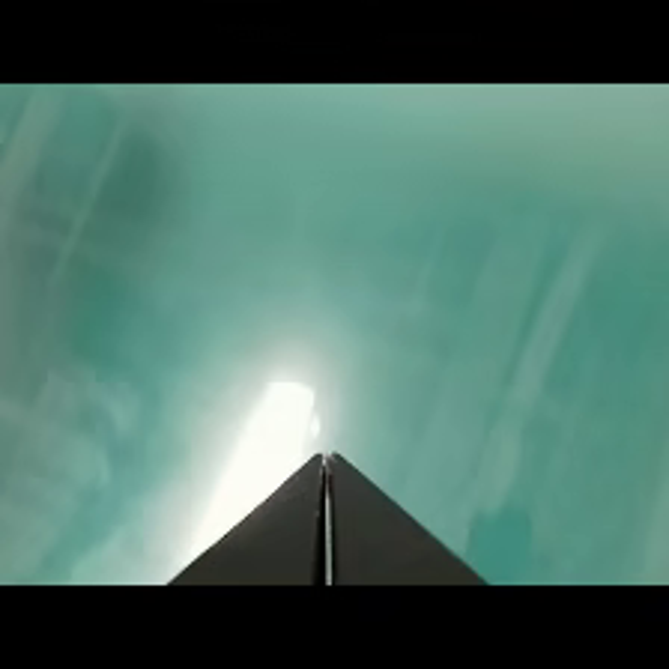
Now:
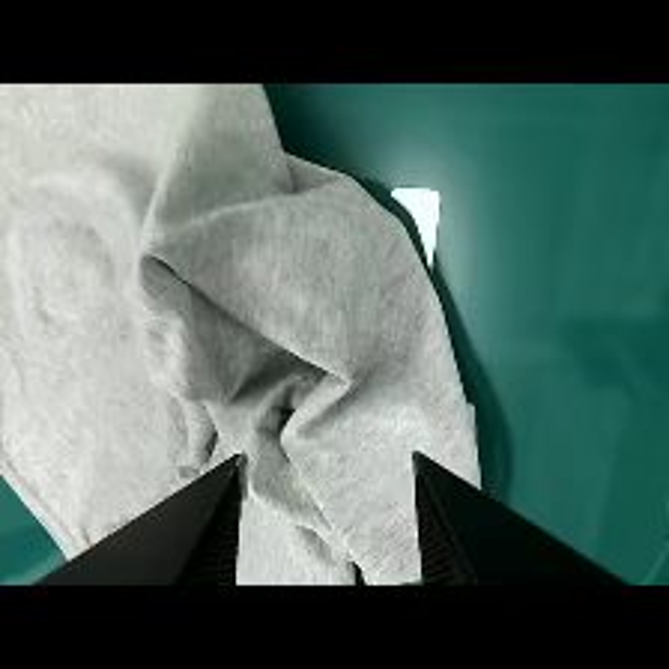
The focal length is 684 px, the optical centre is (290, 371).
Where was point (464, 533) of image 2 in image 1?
on the gripper
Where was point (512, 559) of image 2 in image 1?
on the gripper
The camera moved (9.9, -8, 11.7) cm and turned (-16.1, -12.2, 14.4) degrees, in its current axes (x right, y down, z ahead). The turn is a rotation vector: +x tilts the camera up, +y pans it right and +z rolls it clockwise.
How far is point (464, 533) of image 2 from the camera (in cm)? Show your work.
Same point in image 1: it moves with the camera, so can't triangulate
Depth ≈ 12.4 cm
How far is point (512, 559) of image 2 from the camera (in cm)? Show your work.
Same point in image 1: it moves with the camera, so can't triangulate
Depth ≈ 11.1 cm
